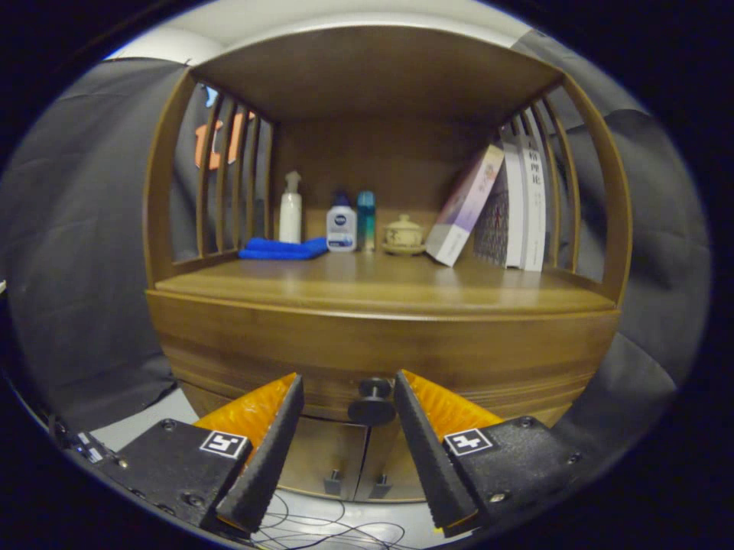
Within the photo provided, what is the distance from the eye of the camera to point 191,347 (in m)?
0.209

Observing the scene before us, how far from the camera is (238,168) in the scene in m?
0.369

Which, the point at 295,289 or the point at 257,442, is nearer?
the point at 257,442

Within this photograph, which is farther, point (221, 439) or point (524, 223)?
point (524, 223)

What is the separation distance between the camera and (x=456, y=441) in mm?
64

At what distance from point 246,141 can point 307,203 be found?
0.717 feet

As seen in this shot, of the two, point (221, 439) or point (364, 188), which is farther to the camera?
point (364, 188)

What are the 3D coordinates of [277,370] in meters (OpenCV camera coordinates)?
(-0.082, 0.101, 0.201)

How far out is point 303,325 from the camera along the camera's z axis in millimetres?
188

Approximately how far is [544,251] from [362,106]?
47.7 cm

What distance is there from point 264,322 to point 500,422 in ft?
0.618

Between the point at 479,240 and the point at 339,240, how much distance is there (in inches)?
11.43

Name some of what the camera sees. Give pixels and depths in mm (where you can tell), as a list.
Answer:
- teal bottle (365, 219): 483 mm
- dark round knob (374, 402)
- small lidded ceramic cup (403, 236): 437 mm
- folded blue cloth (284, 248): 400 mm
- countertop (380, 286): 241 mm
- white pump bottle (290, 211): 478 mm

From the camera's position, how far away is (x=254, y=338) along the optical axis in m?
0.196

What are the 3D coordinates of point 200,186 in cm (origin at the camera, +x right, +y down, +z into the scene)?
(-24.5, -15.6, 28.2)

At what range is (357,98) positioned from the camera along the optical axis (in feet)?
1.216

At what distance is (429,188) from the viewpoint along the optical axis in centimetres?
48.4

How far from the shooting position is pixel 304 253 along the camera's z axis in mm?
391
